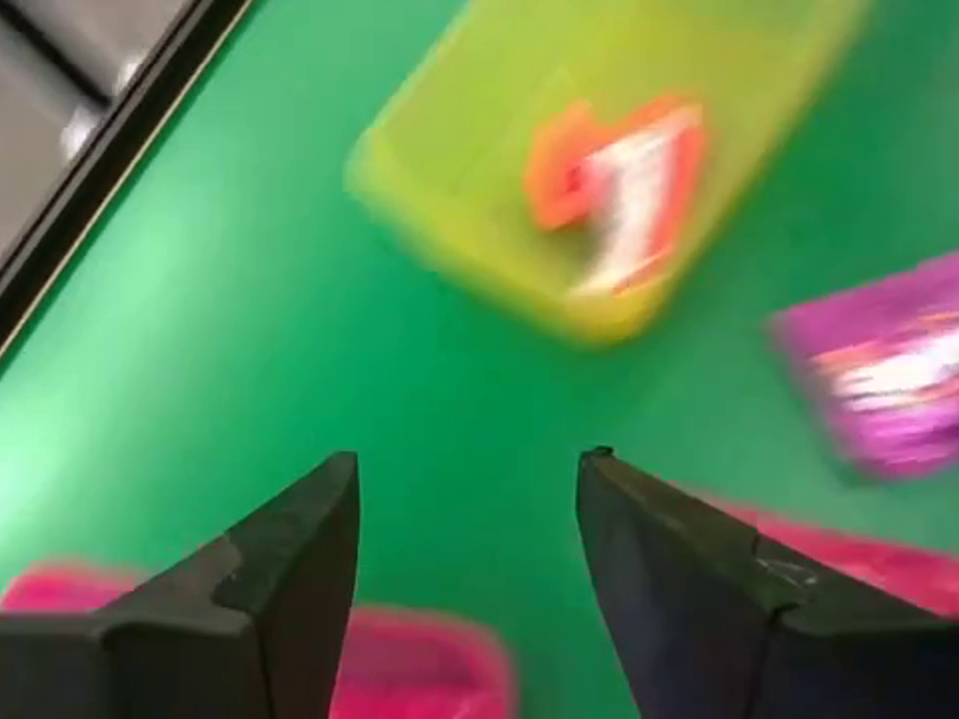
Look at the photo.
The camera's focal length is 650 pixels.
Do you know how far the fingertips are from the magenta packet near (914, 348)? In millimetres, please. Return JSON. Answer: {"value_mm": 198}
